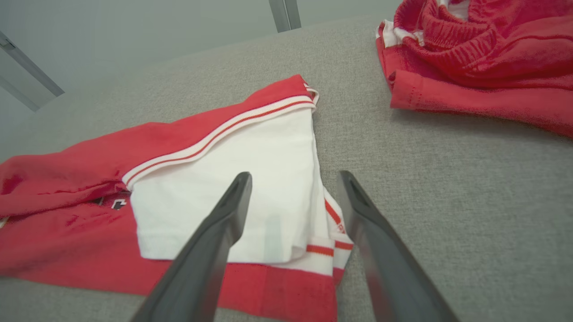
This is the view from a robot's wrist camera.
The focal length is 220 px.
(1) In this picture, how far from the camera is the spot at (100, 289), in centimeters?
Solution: 14.2
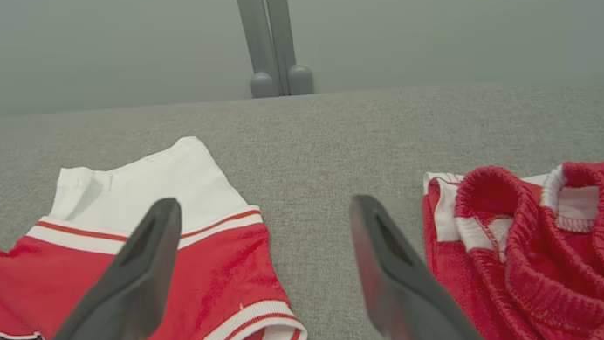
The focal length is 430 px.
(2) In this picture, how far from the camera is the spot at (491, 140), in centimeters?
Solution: 30.1
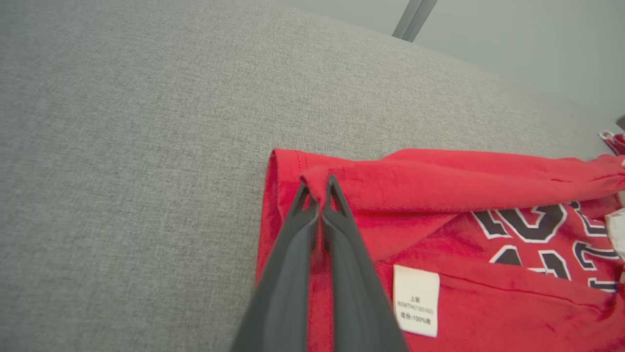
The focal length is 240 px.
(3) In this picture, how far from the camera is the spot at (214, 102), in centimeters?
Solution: 16.1
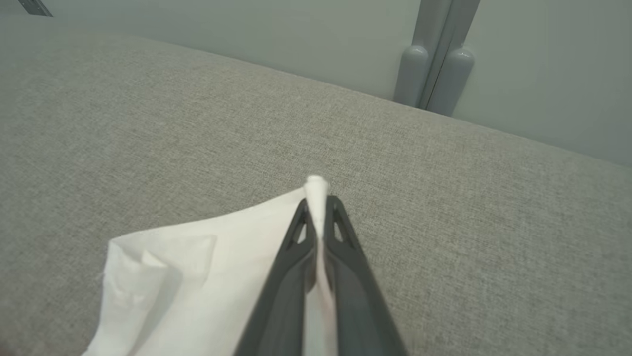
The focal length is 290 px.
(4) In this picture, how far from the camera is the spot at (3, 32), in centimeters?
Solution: 24.2
